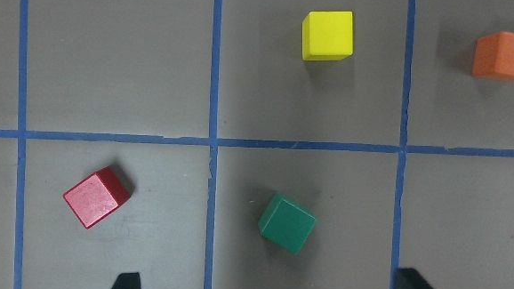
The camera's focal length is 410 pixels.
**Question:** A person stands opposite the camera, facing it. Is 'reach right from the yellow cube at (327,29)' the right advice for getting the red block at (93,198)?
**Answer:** yes

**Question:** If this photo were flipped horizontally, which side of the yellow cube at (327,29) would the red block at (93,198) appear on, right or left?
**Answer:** right

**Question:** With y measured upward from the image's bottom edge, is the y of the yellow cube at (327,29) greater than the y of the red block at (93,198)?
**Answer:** yes

